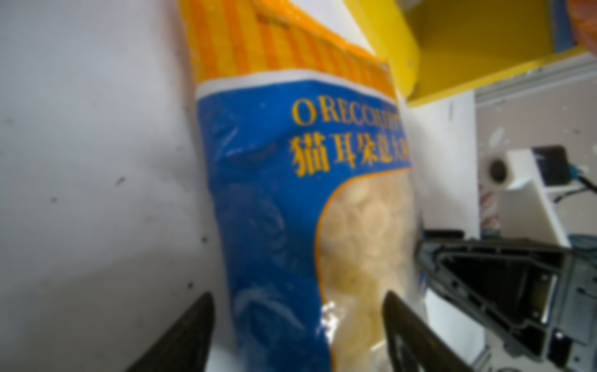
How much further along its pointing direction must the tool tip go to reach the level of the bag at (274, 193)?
1.3 cm.

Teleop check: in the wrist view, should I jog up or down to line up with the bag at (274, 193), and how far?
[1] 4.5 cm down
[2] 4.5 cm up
2

